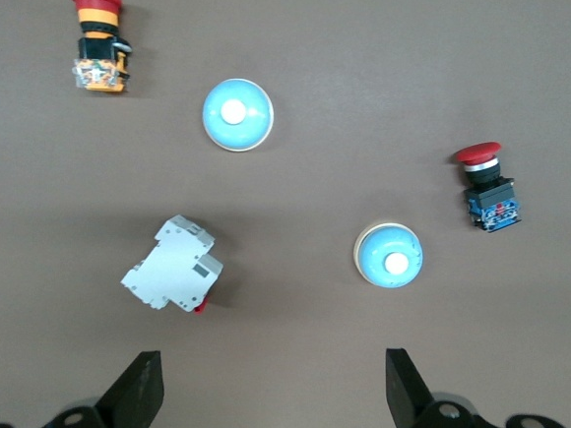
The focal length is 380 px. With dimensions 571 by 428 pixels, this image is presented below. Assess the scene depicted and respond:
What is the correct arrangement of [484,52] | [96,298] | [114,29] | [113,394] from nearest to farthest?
1. [113,394]
2. [114,29]
3. [484,52]
4. [96,298]

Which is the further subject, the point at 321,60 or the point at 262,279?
the point at 262,279

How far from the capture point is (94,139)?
35.8 cm

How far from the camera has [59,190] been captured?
36.5 cm

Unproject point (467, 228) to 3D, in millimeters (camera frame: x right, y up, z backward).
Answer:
(182, -15, -373)

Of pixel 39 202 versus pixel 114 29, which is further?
pixel 39 202

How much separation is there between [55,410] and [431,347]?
401 millimetres

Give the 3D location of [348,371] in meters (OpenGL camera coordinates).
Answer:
(0.066, -0.166, -0.397)

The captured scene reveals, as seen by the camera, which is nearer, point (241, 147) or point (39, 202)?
point (241, 147)

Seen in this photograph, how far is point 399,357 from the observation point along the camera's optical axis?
13.5 cm

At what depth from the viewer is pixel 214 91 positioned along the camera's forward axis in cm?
32.5

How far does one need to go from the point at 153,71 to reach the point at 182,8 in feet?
0.200

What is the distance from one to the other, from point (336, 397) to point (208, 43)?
1.234 ft

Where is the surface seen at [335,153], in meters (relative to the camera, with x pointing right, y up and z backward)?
(0.047, 0.057, -0.362)

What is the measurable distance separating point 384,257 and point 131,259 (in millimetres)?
243

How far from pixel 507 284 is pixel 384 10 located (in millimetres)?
296

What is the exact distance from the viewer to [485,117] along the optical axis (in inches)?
13.99

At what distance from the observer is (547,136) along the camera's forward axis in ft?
1.173

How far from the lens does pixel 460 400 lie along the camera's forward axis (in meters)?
0.403

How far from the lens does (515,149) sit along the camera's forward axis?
1.181ft

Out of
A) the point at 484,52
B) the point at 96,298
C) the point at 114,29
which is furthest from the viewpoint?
the point at 96,298

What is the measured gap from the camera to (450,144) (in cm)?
36.0

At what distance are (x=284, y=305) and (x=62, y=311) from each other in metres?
0.222
